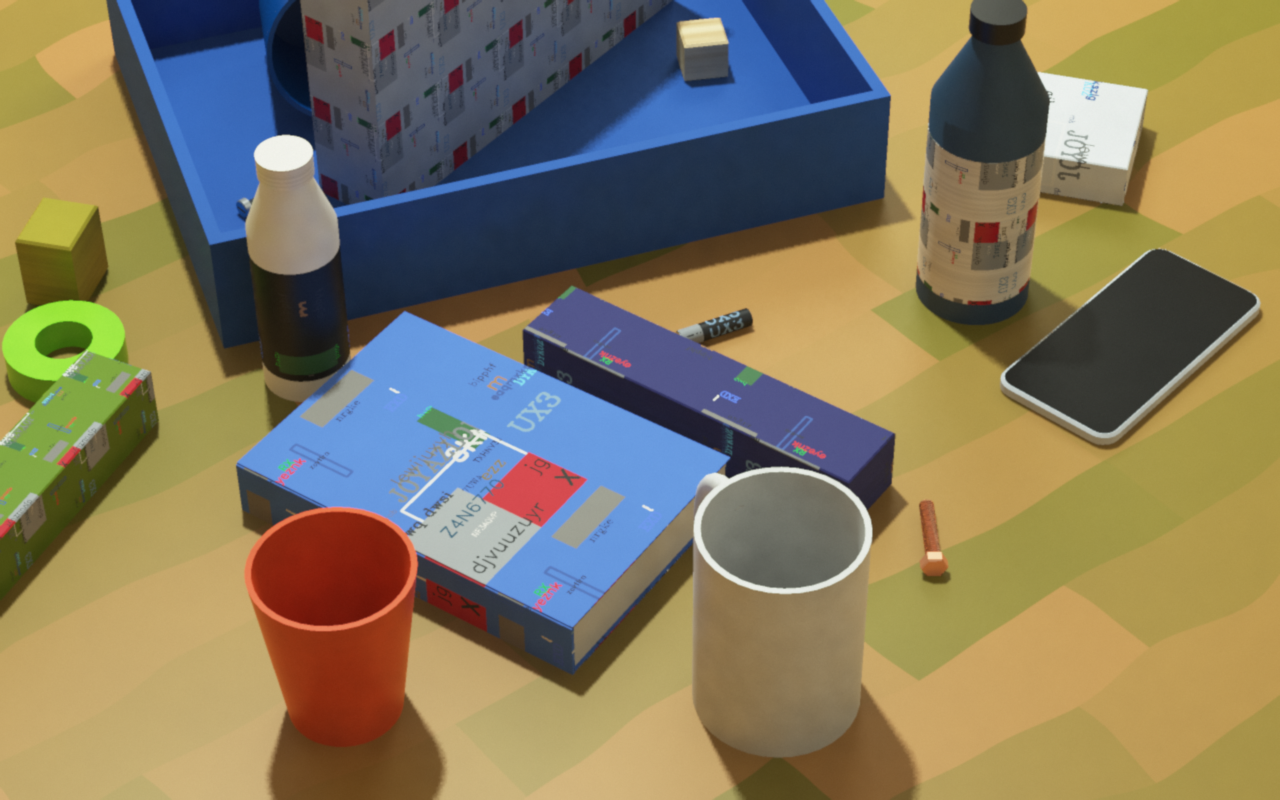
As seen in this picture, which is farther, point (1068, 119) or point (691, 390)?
point (1068, 119)

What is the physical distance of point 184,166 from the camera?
1591mm

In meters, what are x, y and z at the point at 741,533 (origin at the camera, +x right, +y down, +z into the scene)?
(0.049, 0.064, 1.373)

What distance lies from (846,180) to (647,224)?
0.406ft

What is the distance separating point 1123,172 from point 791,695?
473mm

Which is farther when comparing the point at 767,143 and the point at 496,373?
the point at 767,143

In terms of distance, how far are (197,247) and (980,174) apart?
1.440ft

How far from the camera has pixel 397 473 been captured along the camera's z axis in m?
1.467

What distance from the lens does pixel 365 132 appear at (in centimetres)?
162.8

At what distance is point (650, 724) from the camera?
4.544 feet

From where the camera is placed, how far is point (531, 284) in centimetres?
163.0

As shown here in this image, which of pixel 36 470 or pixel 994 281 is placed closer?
pixel 36 470

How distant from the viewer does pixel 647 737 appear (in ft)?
4.524

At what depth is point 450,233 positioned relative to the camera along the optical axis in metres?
1.592

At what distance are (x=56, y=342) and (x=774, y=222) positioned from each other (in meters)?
0.419

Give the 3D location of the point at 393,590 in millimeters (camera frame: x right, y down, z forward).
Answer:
(-119, 92, 1371)

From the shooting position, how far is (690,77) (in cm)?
176.6
